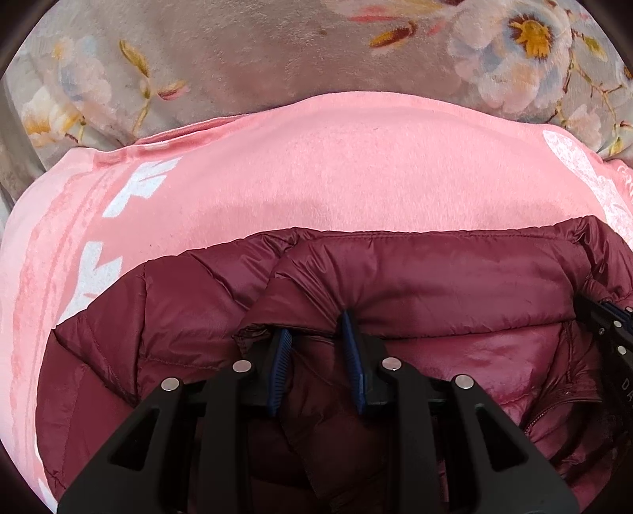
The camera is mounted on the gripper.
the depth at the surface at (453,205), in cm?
13.9 cm.
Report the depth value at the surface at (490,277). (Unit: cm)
9.3 cm.
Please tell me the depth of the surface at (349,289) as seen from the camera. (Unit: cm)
11.1 cm.
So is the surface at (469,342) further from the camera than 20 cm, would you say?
No.
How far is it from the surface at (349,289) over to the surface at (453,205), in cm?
9.3 cm.
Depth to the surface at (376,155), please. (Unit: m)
0.169 m.
